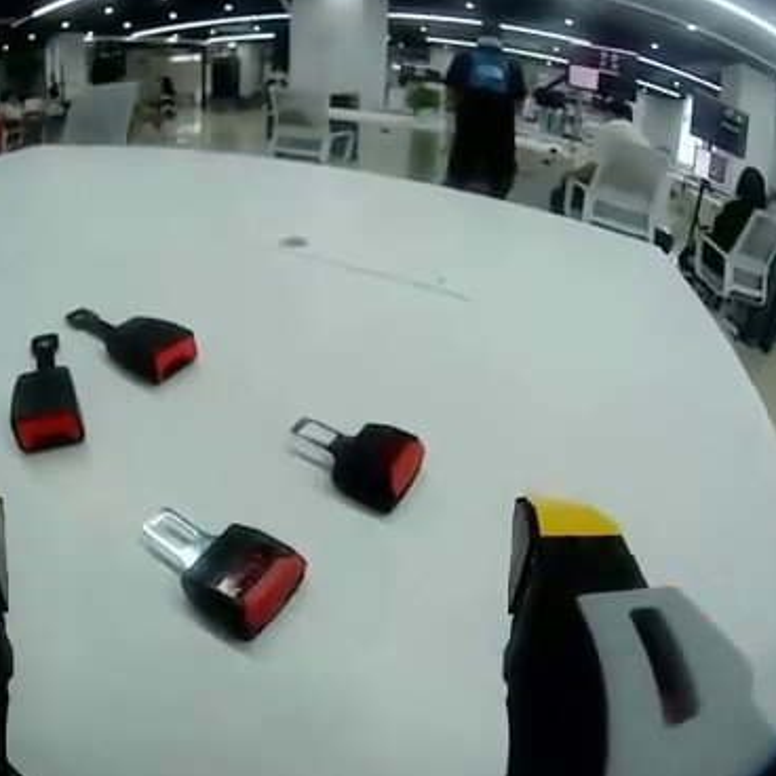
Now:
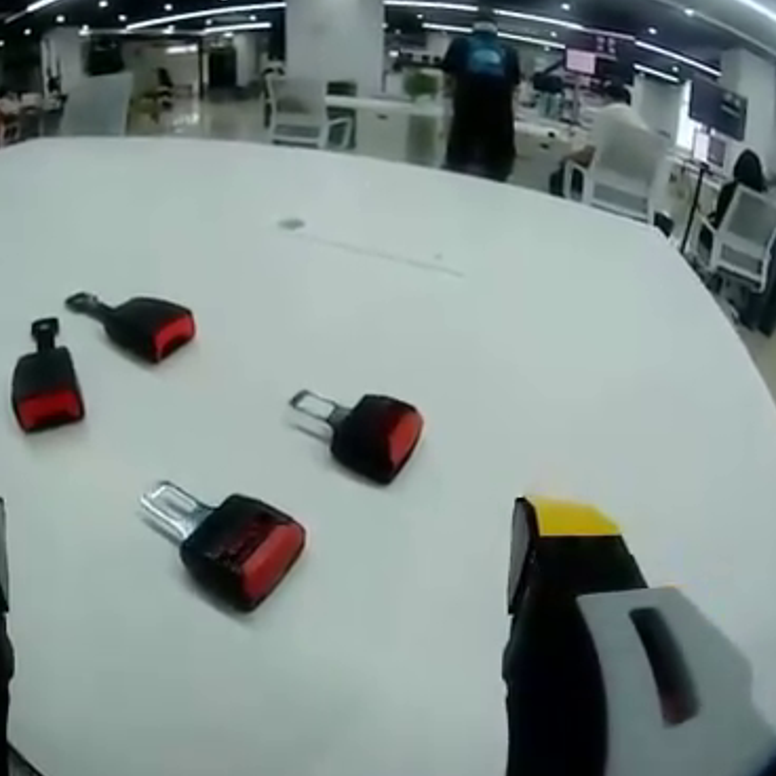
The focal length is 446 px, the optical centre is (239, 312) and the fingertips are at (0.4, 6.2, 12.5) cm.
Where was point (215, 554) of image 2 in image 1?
[217, 585]
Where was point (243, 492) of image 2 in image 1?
[244, 522]
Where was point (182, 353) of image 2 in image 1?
[183, 374]
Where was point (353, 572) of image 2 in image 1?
[353, 603]
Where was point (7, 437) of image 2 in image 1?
[6, 456]
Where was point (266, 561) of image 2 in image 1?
[267, 593]
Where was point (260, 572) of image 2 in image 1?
[261, 603]
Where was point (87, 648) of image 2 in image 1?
[87, 673]
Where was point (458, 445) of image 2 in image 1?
[459, 473]
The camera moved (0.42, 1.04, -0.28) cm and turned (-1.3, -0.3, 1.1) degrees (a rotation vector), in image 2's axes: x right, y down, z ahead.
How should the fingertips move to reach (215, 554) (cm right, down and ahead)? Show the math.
Same point in image 1: (217, 585)
Lens distortion: too large to triangulate
Estimated depth: about 18.3 cm
Right of the camera: about -1.1 cm
Down from the camera: about 11.2 cm
Offset = (right, down, depth) - fingertips = (-1.1, 11.2, 18.3) - (0.4, 6.2, 12.5) = (-1.5, 5.0, 5.8) cm
Would the fingertips close on that exact spot? no
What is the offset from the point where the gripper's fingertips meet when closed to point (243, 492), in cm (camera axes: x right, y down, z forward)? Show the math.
Same point in image 1: (244, 522)
Lens distortion: too large to triangulate
Estimated depth: about 24.8 cm
Right of the camera: about 0.2 cm
Down from the camera: about 10.7 cm
Offset = (right, down, depth) - fingertips = (0.2, 10.7, 24.8) - (0.4, 6.2, 12.5) = (-0.2, 4.5, 12.3) cm
Would the fingertips close on that exact spot? no
